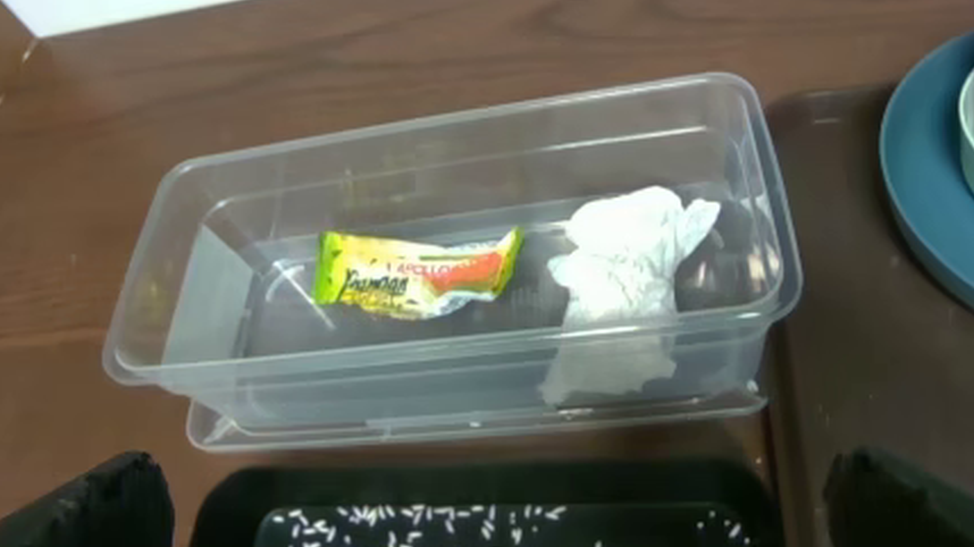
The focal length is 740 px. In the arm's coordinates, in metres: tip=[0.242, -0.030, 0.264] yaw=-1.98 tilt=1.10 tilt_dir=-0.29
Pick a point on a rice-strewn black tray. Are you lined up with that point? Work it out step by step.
Rice-strewn black tray: pixel (666, 525)
Where the gripper would land if it went straight down: below the picture
Error right in the picture ~ 0.024 m
Error up in the picture ~ 0.060 m
Picture right, in the arm's axes = (cos(yaw), sin(yaw)) = (cos(-1.98), sin(-1.98)) = (-0.398, -0.917)
Picture up, in the arm's axes = (-sin(yaw), cos(yaw)) = (0.917, -0.398)
Move = error right * picture right + error up * picture up = 0.024 * (-0.398, -0.917) + 0.060 * (0.917, -0.398) = (0.045, -0.046) m
New position = tip + move = (0.242, -0.030) + (0.045, -0.046) = (0.287, -0.076) m
Distance to move = sqrt(0.045**2 + (-0.046)**2) = 0.064 m
Lined up (within 0.02 m)? 0.064 >= 0.02, so no
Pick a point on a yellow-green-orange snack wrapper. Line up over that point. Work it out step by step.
Yellow-green-orange snack wrapper: pixel (405, 280)
Where the gripper would land if it went straight down: below the picture
Error right in the picture ~ -0.105 m
Error up in the picture ~ 0.197 m
Picture right, in the arm's axes = (cos(yaw), sin(yaw)) = (cos(-1.98), sin(-1.98)) = (-0.398, -0.917)
Picture up, in the arm's axes = (-sin(yaw), cos(yaw)) = (0.917, -0.398)
Move = error right * picture right + error up * picture up = -0.105 * (-0.398, -0.917) + 0.197 * (0.917, -0.398) = (0.222, 0.018) m
New position = tip + move = (0.242, -0.030) + (0.222, 0.018) = (0.464, -0.012) m
Distance to move = sqrt(0.222**2 + 0.018**2) = 0.223 m
Already lined up (within 0.02 m)? 0.223 >= 0.02, so no
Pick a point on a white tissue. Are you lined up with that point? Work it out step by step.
White tissue: pixel (636, 230)
Where the gripper would land if it went straight down: below the picture
Error right in the picture ~ 0.028 m
Error up in the picture ~ 0.203 m
Picture right, in the arm's axes = (cos(yaw), sin(yaw)) = (cos(-1.98), sin(-1.98)) = (-0.398, -0.917)
Picture up, in the arm's axes = (-sin(yaw), cos(yaw)) = (0.917, -0.398)
Move = error right * picture right + error up * picture up = 0.028 * (-0.398, -0.917) + 0.203 * (0.917, -0.398) = (0.175, -0.106) m
New position = tip + move = (0.242, -0.030) + (0.175, -0.106) = (0.417, -0.136) m
Distance to move = sqrt(0.175**2 + (-0.106)**2) = 0.205 m
Lined up (within 0.02 m)? 0.205 >= 0.02, so no
